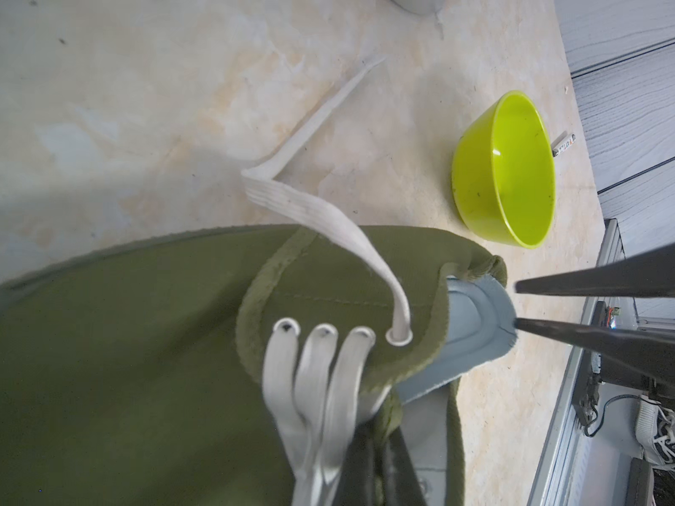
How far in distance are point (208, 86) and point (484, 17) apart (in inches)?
11.47

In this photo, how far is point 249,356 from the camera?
3.60 inches

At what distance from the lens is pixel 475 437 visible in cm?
23.6

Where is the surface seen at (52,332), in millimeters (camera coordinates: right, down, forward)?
(-91, 24, 101)

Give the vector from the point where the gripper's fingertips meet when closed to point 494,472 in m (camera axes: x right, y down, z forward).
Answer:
(0.141, 0.144, 0.158)

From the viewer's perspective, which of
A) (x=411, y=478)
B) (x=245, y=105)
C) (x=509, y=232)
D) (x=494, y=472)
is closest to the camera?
(x=411, y=478)

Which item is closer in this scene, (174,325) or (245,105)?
(174,325)

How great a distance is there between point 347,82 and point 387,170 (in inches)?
2.20

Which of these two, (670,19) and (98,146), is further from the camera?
(670,19)

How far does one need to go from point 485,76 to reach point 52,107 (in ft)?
1.036

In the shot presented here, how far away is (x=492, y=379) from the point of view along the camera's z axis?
25.5cm

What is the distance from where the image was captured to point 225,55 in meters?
0.141

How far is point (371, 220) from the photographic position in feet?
0.602

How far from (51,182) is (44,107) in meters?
0.024

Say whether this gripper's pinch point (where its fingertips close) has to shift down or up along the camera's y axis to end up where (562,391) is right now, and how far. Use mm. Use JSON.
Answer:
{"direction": "down", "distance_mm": 128}

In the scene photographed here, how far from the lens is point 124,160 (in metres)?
0.119

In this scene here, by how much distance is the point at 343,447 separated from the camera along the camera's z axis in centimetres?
7.1

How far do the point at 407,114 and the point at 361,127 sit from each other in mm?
48

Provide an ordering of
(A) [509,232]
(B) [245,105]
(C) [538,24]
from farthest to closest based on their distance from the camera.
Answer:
(C) [538,24], (A) [509,232], (B) [245,105]

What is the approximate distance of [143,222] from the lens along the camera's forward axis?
4.75 inches

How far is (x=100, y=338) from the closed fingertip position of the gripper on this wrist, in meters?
0.094

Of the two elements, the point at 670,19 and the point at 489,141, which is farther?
the point at 670,19

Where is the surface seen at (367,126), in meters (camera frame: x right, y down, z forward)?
(0.021, -0.077, 0.186)

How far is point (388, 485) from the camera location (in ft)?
0.204

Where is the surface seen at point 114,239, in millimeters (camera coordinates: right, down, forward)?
(-83, -5, 116)

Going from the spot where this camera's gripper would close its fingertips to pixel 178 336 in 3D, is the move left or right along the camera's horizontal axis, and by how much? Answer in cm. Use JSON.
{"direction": "left", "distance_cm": 6.9}

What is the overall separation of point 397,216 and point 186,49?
13.8 centimetres
